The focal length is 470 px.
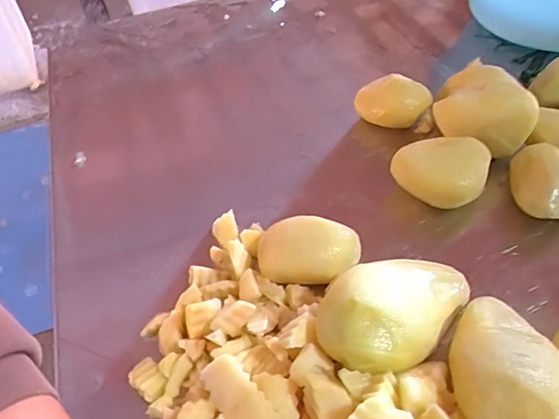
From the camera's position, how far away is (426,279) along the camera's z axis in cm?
33.2

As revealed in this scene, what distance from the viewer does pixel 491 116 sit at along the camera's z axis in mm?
412

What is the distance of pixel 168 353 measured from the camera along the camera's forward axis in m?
0.34

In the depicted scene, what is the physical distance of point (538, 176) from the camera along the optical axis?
375mm

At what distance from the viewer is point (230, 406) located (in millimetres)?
294

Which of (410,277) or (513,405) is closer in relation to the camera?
(513,405)

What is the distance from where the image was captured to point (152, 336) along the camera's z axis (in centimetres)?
36.1

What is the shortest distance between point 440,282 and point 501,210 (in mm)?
120

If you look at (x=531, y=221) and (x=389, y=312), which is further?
(x=531, y=221)

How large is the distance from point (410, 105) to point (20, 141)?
1.73 meters

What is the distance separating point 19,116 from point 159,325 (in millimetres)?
1781

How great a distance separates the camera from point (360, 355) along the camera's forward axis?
0.940 ft

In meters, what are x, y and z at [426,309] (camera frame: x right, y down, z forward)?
(0.096, 0.065, 0.309)

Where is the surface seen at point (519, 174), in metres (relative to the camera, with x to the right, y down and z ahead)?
(0.199, -0.029, 0.392)

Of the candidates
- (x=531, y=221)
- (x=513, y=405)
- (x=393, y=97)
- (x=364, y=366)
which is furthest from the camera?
(x=393, y=97)

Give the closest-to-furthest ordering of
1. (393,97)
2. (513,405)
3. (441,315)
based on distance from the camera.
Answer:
1. (513,405)
2. (441,315)
3. (393,97)

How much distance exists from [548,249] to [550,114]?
0.12 metres

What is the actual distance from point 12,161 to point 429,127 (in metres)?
1.72

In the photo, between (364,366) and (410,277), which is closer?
(364,366)

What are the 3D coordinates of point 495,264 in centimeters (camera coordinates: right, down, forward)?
(17.3, 4.4, 37.9)

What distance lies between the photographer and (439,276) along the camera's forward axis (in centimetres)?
33.9

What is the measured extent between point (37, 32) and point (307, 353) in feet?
7.96

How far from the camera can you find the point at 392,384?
0.932 ft
